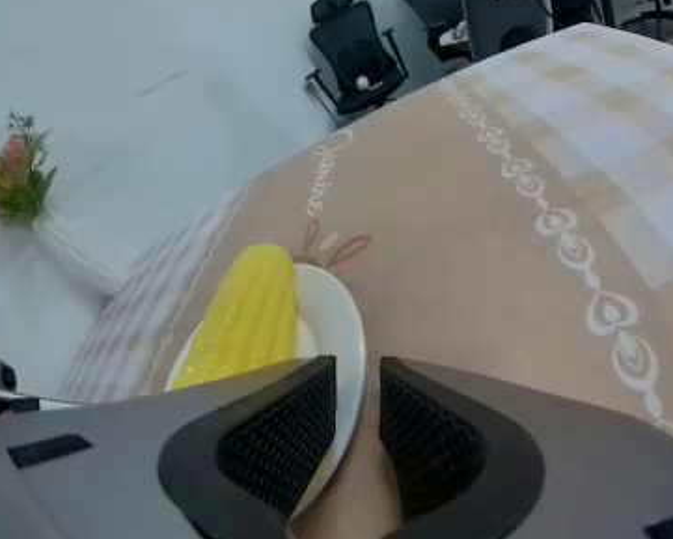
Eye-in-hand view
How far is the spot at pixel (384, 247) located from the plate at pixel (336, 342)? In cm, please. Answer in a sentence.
From the spot at pixel (384, 247) to the plate at pixel (336, 342) it is 6.3 cm.
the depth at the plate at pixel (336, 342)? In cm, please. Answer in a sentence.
The plate at pixel (336, 342) lies at roughly 13.1 cm from the camera.
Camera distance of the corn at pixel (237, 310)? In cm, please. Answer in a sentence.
The distance from the camera to the corn at pixel (237, 310) is 13.5 cm.
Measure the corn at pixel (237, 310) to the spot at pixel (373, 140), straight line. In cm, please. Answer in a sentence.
The distance from the corn at pixel (237, 310) to the spot at pixel (373, 140) is 21.8 cm.
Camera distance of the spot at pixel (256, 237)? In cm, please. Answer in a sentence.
The image puts the spot at pixel (256, 237) at a depth of 27.4 cm.
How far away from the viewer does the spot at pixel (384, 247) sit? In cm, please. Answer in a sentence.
The spot at pixel (384, 247) has a depth from the camera of 16.3 cm.
